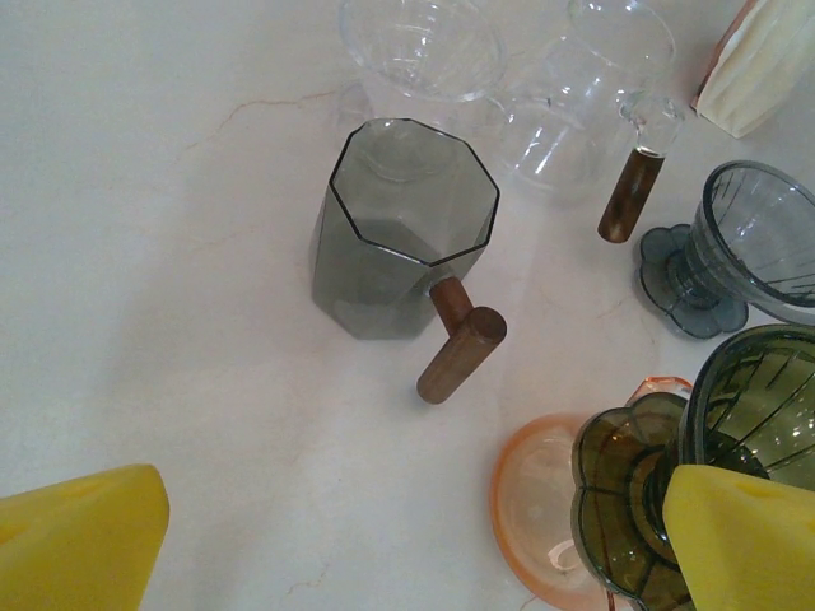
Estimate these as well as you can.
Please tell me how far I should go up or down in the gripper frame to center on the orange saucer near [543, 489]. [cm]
14.8 centimetres down.
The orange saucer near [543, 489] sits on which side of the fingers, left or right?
Right.
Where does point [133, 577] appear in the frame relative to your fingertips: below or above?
Below.
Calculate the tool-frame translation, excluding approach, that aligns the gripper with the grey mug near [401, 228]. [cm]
0.8 centimetres left / 2.8 centimetres down.
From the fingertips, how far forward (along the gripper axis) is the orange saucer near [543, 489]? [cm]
14.4 centimetres.
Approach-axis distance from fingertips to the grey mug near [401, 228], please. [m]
0.257 metres.
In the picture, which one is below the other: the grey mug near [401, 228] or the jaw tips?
The jaw tips.
